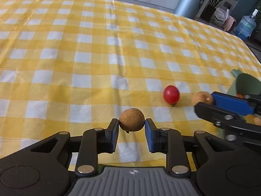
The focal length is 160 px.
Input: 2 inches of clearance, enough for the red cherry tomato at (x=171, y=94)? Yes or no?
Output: yes
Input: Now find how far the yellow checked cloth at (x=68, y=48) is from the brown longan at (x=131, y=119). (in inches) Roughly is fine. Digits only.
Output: 8
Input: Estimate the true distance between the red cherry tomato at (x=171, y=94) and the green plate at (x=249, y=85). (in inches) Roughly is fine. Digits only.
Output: 8
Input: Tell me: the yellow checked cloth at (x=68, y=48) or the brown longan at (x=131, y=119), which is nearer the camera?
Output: brown longan
